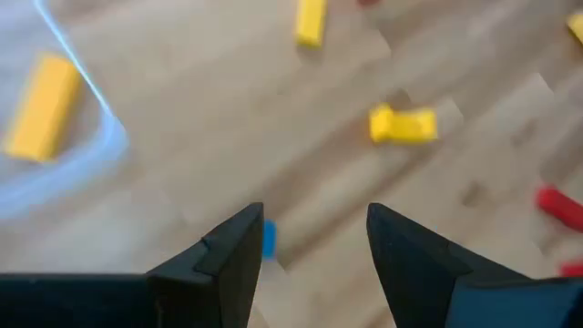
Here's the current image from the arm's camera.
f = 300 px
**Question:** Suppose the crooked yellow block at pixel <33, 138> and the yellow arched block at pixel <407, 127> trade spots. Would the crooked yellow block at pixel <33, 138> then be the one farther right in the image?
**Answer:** yes

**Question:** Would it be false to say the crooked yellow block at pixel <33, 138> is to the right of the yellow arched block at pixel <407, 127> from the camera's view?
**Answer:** yes

